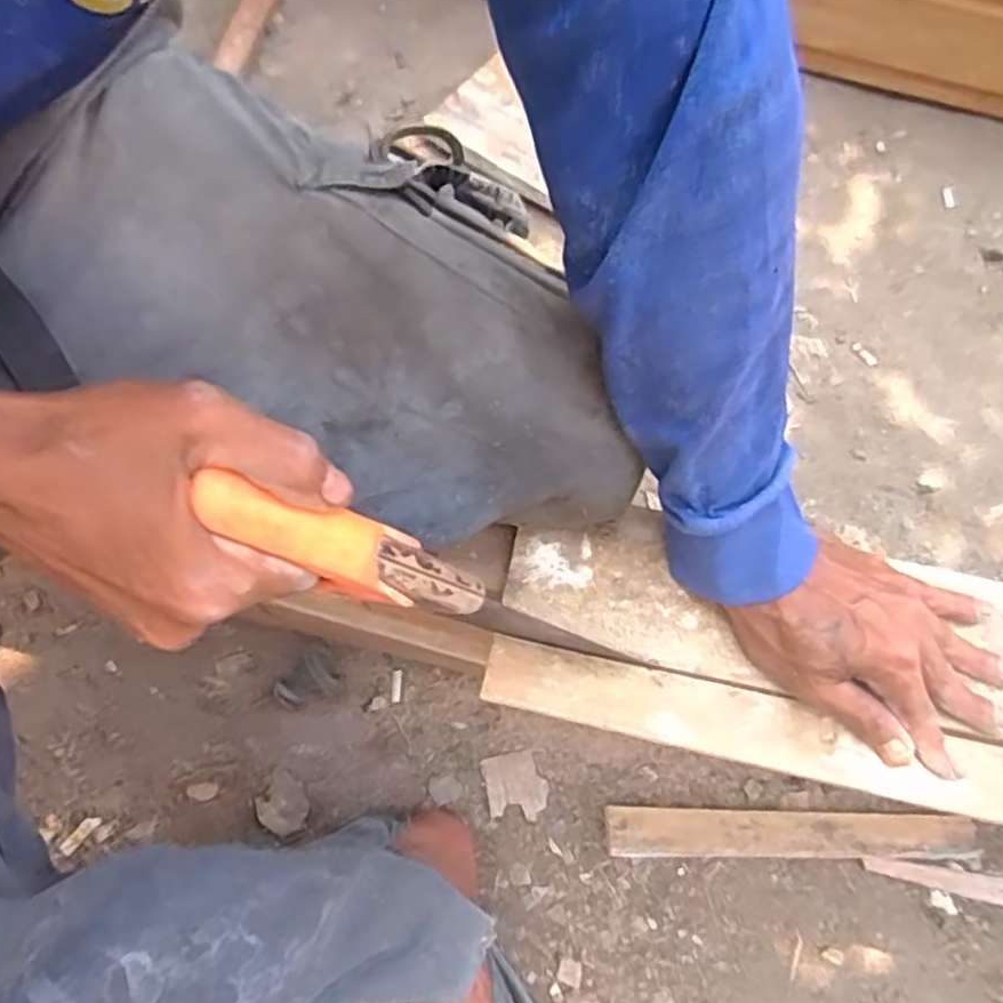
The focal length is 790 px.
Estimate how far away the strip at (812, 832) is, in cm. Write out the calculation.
Endpoints: (605, 832), (975, 832)
Actual span ≈ 33.5 cm
Span in pixels = 975 - 605 = 370 px
Depth = focal length · actual span / span in pixels = 790 · 33.5 / 370 = 71.5 cm
